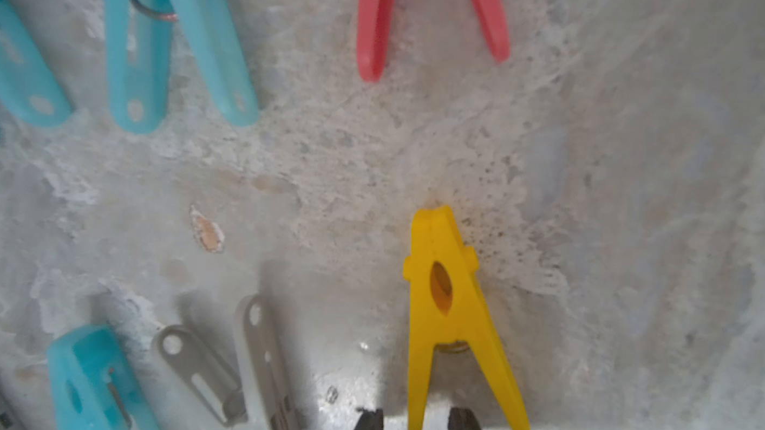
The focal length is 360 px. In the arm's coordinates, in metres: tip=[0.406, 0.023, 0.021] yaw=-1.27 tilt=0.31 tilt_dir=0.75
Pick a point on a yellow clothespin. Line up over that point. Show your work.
Yellow clothespin: at (444, 322)
Spot straight below the gripper: (418, 423)
Error right in the picture ≈ 0.007 m
Error up in the picture ≈ 0.029 m
Picture right, in the arm's axes = (cos(yaw), sin(yaw)) = (cos(-1.27), sin(-1.27)) = (0.296, -0.955)
Picture up, in the arm's axes = (-sin(yaw), cos(yaw)) = (0.955, 0.296)
Move = error right × picture right + error up × picture up = 0.007 × (0.296, -0.955) + 0.029 × (0.955, 0.296) = (0.030, 0.002) m
Goal = tip + move = (0.406, 0.023) + (0.030, 0.002) = (0.436, 0.025) m
Length of the move = √(0.030² + 0.002²) = 0.030 m
Lined up before moving (within 0.02 m)? 0.030 ≥ 0.02, so no
